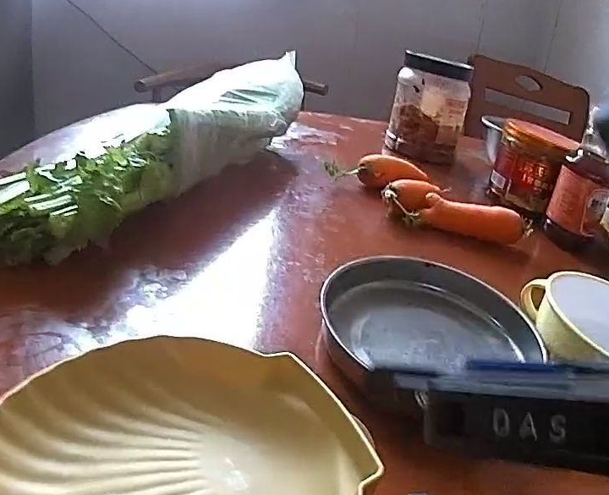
Prompt: Between the spot at (248, 160) and the spot at (488, 406), which is nearer the lens?
Response: The nearer one is the spot at (488, 406).

Prompt: What is the distance between the spot at (330, 242) and the spot at (599, 338), measured point to point, in metres? A rough figure will do.
Response: Estimated: 0.21 m.

Prompt: Estimate the real-world distance between the spot at (604, 42) and the spot at (248, 160). Answer in metres. A rough figure will do.
Response: Close to 1.32 m.

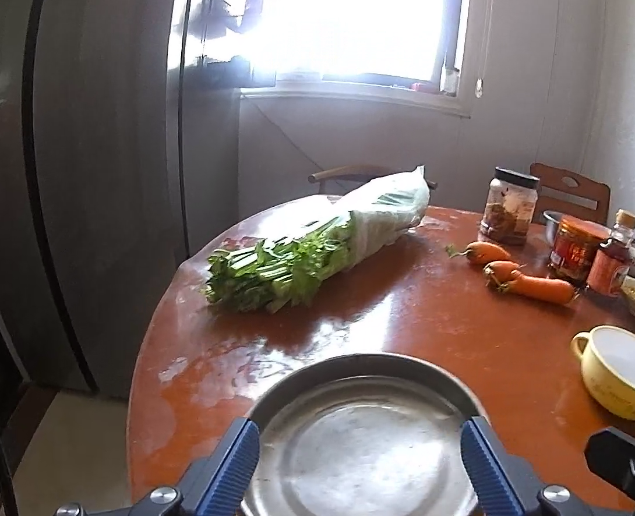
Prompt: Between the spot at (468, 214) and the spot at (274, 89), which is nearer the lens?
Response: The nearer one is the spot at (468, 214).

Prompt: What is the distance between the spot at (571, 142) and the spot at (370, 258), measured point to point, in metres? A rough figure will do.
Response: Estimated: 1.48 m.

Prompt: Estimate the real-world distance between the spot at (531, 259) and the spot at (433, 176). Answer in metres. A rough figure will do.
Response: Close to 0.95 m.

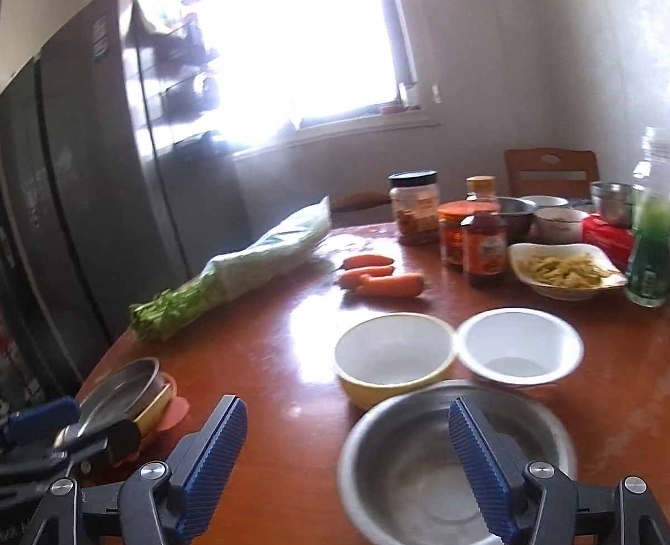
Prompt: What is the distance between the spot at (130, 193) and the spot at (537, 64), measured point to point, in metres? A rough figure will do.
Response: Estimated: 1.69 m.

Prompt: Estimate the real-world distance between the spot at (548, 363) and the spot at (357, 44). Answer in metres. A rough figure will do.
Response: Close to 1.59 m.

